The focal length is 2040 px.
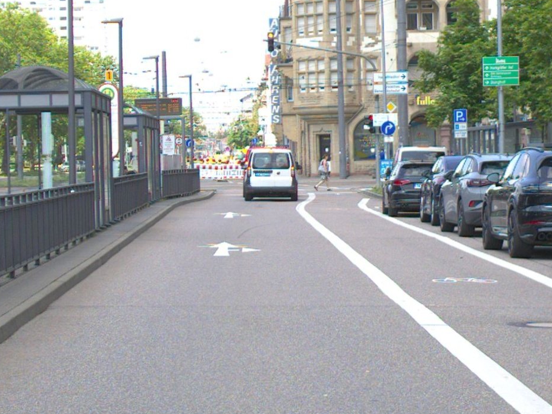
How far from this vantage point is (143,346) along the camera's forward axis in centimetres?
1652

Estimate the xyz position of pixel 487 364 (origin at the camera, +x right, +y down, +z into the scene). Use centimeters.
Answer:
(157, 116, 1516)

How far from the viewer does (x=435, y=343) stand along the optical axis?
16754mm

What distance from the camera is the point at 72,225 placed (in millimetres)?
28006

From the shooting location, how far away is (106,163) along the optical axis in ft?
118

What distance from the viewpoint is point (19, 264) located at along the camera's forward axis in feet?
72.2

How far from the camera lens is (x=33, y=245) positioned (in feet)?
76.5

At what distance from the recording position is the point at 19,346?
16.6 metres

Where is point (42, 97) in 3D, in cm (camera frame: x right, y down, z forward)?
(-412, -191, 3593)

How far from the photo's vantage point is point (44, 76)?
3741cm

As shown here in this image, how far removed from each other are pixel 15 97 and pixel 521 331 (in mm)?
19136

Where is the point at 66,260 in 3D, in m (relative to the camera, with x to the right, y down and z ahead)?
(-2.82, 0.72, 27.40)

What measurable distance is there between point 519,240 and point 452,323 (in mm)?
14477

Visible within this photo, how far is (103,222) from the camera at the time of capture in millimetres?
33706
